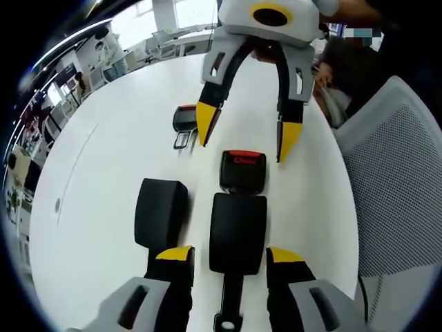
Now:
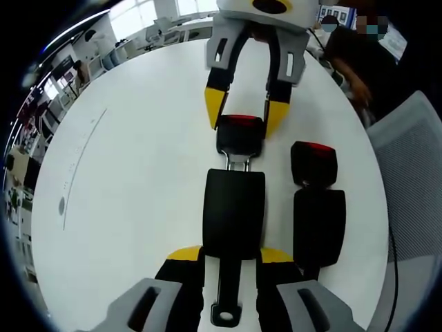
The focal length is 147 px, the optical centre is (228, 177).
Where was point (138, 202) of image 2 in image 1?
[107, 200]
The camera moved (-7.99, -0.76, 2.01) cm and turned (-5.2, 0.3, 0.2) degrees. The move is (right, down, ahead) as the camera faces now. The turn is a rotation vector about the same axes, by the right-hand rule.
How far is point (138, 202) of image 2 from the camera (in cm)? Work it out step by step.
In image 1: (107, 200)
Lens distortion: too large to triangulate
Estimated depth ≈ 14.5 cm
